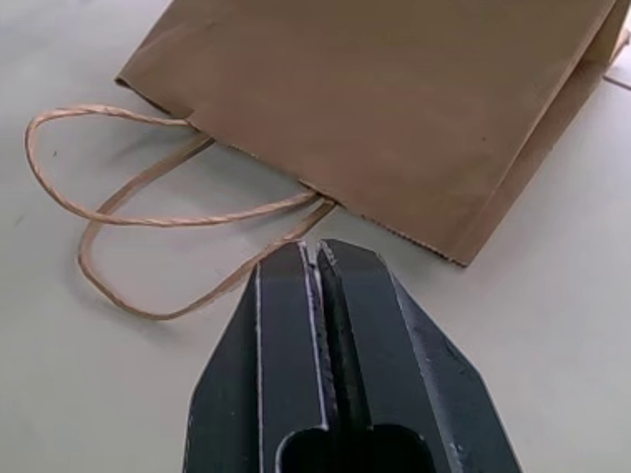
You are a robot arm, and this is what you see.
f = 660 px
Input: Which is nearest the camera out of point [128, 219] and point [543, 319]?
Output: Point [543, 319]
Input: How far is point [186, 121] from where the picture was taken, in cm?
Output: 30.7 centimeters
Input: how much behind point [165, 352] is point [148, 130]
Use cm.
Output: 8.1 centimeters
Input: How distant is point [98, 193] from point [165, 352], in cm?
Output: 9.5 centimeters
